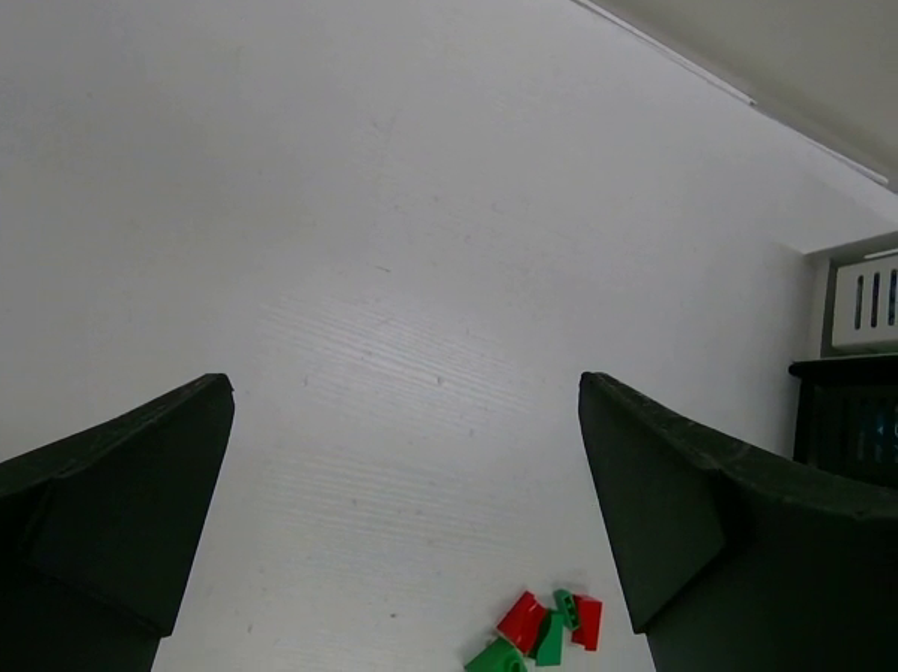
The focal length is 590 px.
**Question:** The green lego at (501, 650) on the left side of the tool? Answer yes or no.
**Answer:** no

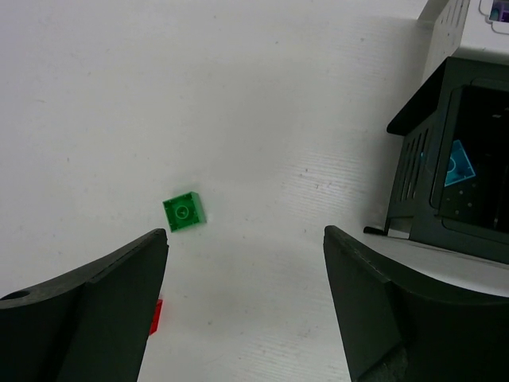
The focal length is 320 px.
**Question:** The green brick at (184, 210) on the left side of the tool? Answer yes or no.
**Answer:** yes

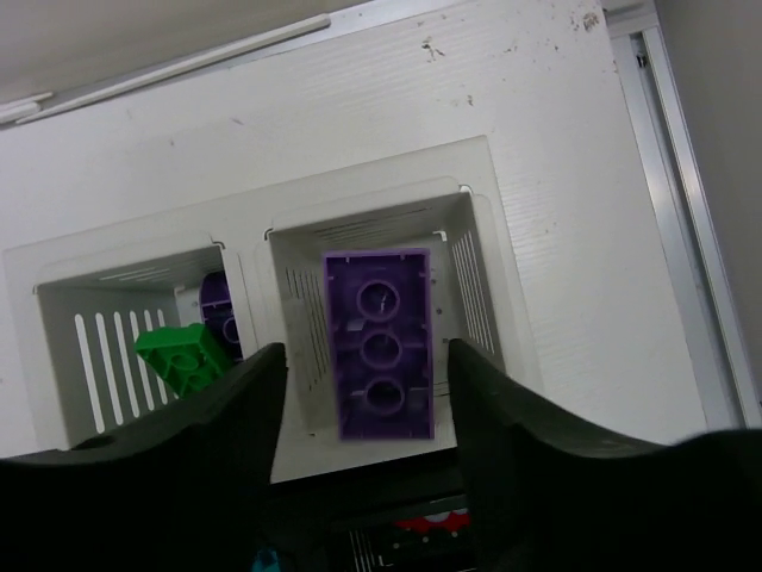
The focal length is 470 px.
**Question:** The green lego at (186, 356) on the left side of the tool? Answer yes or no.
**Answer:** yes

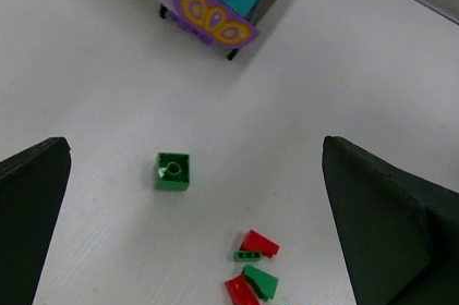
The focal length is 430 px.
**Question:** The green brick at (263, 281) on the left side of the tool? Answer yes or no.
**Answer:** no

